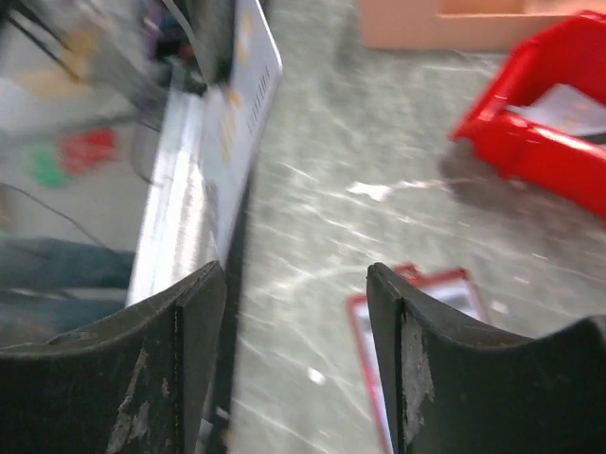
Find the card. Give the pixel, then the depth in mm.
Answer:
[242,123], 98 mm

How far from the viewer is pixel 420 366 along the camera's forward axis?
74 millimetres

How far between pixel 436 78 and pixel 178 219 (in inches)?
12.35

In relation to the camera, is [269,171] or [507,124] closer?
[507,124]

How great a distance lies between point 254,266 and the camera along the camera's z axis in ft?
1.19

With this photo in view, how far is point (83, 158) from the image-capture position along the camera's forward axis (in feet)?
5.36

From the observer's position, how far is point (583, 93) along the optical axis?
33.2 cm

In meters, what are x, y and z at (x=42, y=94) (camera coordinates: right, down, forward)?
(-1.345, -0.654, 1.848)

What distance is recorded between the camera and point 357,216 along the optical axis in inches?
13.99

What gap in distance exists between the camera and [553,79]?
341 mm

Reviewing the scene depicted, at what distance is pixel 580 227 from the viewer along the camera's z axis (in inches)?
12.00

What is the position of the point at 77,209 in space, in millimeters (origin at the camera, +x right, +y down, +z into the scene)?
(-965, -61, 1528)

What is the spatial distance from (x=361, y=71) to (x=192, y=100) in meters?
0.21

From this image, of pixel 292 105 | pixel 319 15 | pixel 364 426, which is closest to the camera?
pixel 364 426

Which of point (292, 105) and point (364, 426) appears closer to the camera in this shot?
point (364, 426)

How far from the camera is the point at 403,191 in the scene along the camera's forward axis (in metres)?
0.35

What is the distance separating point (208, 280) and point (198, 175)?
0.32m

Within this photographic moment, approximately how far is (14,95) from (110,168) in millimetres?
865
